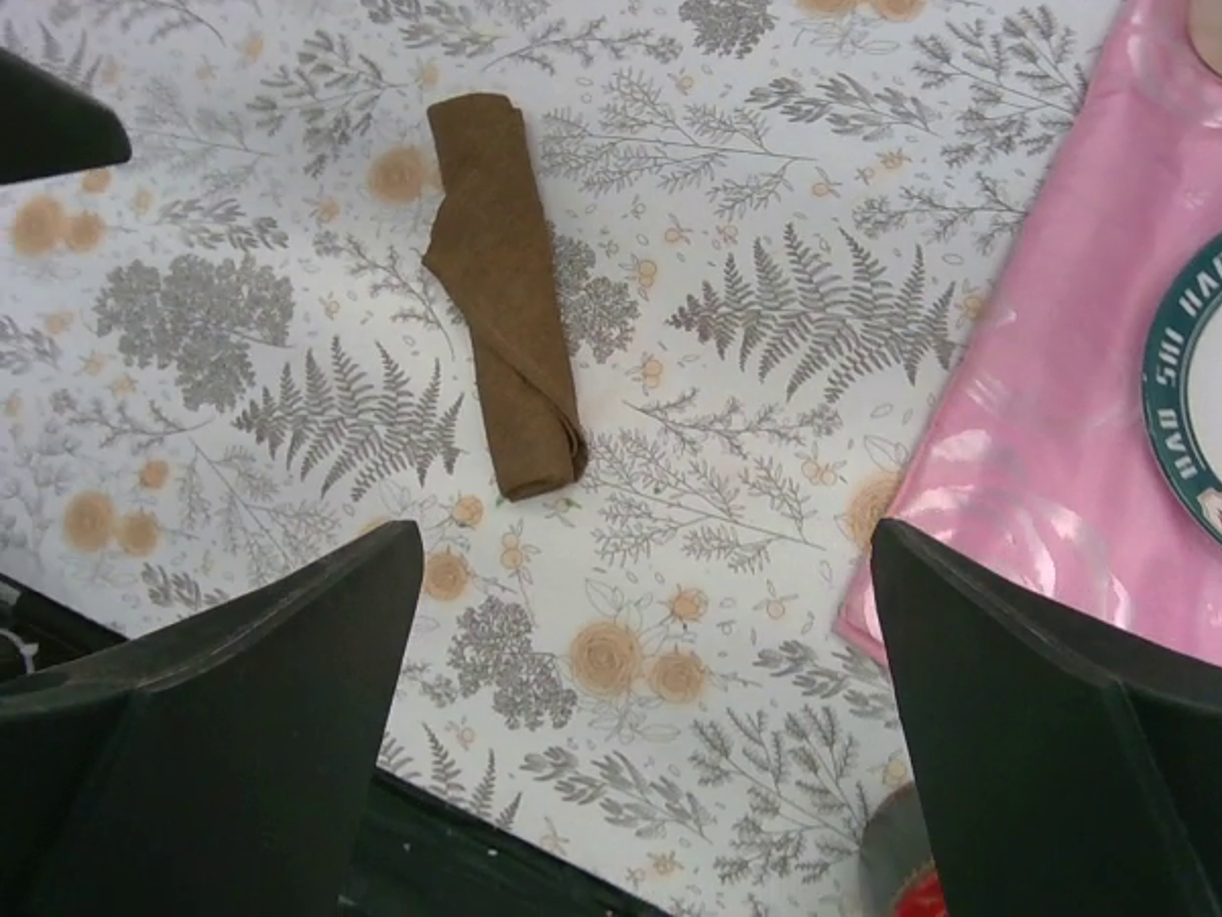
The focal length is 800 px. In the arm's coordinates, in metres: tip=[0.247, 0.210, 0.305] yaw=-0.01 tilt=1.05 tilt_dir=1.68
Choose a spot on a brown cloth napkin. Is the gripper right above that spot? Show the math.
Brown cloth napkin: pixel (491, 247)
Spot straight below the gripper: (761, 563)
Offset right in the picture: about -0.146 m
Offset up in the picture: about 0.178 m
Picture right, in the arm's axes = (cos(yaw), sin(yaw)) = (cos(-0.01), sin(-0.01)) = (1.000, -0.010)
Picture up, in the arm's axes = (-sin(yaw), cos(yaw)) = (0.010, 1.000)
Move = offset right * picture right + offset up * picture up = -0.146 * (1.000, -0.010) + 0.178 * (0.010, 1.000) = (-0.144, 0.179) m
New position = tip + move = (0.247, 0.210) + (-0.144, 0.179) = (0.103, 0.389) m
Length of the move = sqrt((-0.144)^2 + 0.179^2) = 0.230 m
Lined up (within 0.02 m)? 0.230 >= 0.02, so no
